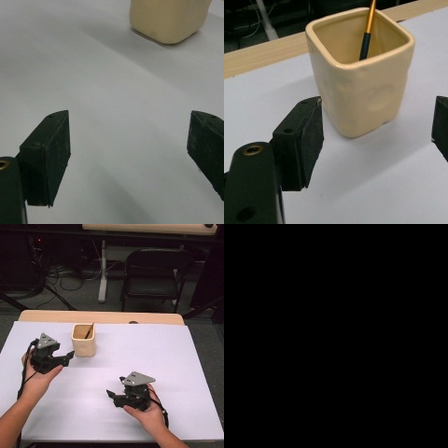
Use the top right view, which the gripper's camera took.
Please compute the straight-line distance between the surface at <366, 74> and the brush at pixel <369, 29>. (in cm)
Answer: They're about 7.6 centimetres apart.
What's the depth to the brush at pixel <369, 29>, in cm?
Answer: About 21.2 centimetres.
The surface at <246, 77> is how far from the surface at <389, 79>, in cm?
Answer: That's roughly 23.8 centimetres.
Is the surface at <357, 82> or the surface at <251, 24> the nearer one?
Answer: The surface at <357, 82> is closer.
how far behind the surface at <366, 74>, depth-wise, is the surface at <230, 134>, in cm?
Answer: by 10.4 centimetres
